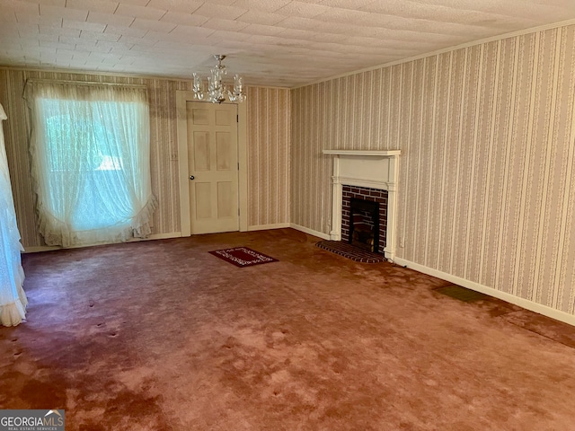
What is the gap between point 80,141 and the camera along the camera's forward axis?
5570 millimetres

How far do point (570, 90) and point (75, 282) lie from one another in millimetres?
4734

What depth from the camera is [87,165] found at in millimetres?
5637

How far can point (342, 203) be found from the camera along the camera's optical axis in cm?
595

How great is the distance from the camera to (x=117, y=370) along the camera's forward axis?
105 inches

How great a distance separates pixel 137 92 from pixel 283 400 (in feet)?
15.8

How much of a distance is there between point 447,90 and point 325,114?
7.17ft

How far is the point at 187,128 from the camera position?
6.32 m

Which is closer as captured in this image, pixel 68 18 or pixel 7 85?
pixel 68 18

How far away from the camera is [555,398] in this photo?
93.3 inches

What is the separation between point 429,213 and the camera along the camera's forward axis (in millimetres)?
4582

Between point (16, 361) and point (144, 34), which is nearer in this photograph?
point (16, 361)

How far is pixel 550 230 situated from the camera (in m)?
3.49

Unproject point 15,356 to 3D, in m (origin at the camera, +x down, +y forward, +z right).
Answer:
(0.92, 2.83, -1.78)

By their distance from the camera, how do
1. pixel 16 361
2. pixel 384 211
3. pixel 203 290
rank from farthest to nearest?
pixel 384 211 → pixel 203 290 → pixel 16 361

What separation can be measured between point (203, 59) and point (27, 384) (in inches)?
136

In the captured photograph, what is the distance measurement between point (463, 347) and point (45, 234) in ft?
16.6

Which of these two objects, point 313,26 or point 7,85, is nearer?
point 313,26

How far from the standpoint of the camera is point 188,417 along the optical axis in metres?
2.19

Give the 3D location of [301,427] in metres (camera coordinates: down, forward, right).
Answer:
(1.04, 2.11, 0.07)

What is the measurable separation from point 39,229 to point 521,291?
18.2 ft

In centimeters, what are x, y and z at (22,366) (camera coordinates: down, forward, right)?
(94, 269, -165)

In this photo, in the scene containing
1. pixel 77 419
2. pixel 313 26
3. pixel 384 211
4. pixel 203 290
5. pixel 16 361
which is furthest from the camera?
pixel 384 211
